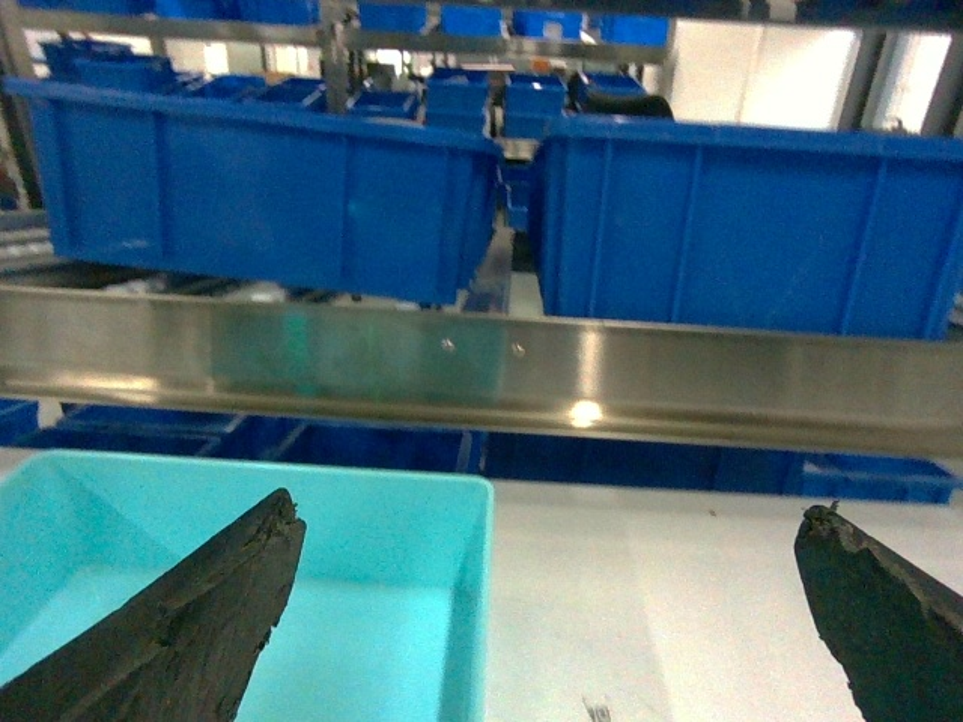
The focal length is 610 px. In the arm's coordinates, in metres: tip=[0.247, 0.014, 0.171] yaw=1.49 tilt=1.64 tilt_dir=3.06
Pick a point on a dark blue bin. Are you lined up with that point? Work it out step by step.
Dark blue bin: at (670, 221)
Spot straight below the gripper: below the image
Error right in the image ≈ 0.125 m
Error up in the image ≈ 0.391 m
Image right, in the arm's axes = (cos(yaw), sin(yaw)) = (cos(1.49), sin(1.49)) = (0.081, 0.997)
Image up, in the arm's axes = (-sin(yaw), cos(yaw)) = (-0.997, 0.081)
Move = error right × image right + error up × image up = 0.125 × (0.081, 0.997) + 0.391 × (-0.997, 0.081) = (-0.380, 0.156) m
Goal = tip + move = (0.247, 0.014) + (-0.380, 0.156) = (-0.133, 0.170) m
Length of the move = √((-0.380)² + 0.156²) = 0.411 m
Lined up (within 0.02 m)? 0.411 ≥ 0.02, so no
